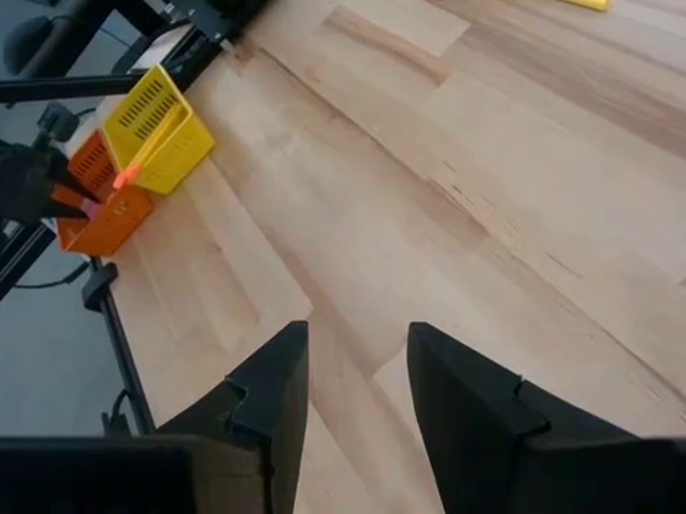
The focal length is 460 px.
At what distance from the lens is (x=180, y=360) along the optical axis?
1.452ft

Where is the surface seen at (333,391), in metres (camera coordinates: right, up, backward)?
(-0.007, -0.103, -0.352)

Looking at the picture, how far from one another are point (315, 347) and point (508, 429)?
0.319 meters

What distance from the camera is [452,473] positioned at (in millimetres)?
82

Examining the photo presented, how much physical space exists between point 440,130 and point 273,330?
0.733ft

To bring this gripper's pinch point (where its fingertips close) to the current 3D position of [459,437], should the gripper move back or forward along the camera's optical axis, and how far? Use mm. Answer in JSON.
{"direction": "back", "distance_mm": 31}

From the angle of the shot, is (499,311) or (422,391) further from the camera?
(499,311)

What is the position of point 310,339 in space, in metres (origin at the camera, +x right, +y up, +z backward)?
(-0.027, -0.068, -0.380)

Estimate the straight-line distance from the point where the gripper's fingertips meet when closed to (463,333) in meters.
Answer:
0.229

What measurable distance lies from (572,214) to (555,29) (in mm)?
168

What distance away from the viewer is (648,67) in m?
0.331

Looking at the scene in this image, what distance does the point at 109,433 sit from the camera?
0.391 m

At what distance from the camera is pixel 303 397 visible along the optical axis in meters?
0.092

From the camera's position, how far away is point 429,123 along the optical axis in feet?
1.328

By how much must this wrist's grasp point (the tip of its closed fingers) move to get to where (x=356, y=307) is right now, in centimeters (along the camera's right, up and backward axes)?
(0.5, -2.1, -26.1)

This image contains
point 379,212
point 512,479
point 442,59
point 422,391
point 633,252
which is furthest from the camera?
point 442,59

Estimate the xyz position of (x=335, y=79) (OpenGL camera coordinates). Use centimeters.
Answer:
(-0.9, 18.7, -48.8)

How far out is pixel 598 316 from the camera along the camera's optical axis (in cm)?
28.7

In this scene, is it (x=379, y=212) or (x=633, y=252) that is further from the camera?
(x=379, y=212)

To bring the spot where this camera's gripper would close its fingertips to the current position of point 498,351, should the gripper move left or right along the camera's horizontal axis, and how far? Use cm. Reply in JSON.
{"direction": "right", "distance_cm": 9.6}

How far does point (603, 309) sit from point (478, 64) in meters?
0.233

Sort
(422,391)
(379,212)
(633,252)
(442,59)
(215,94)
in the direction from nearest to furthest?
(422,391) < (633,252) < (379,212) < (442,59) < (215,94)

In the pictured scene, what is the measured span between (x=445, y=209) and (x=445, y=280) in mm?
59

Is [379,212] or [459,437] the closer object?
[459,437]

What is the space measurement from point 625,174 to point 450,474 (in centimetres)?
29.8

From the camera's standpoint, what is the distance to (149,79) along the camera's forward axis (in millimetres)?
583

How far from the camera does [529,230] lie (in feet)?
1.075
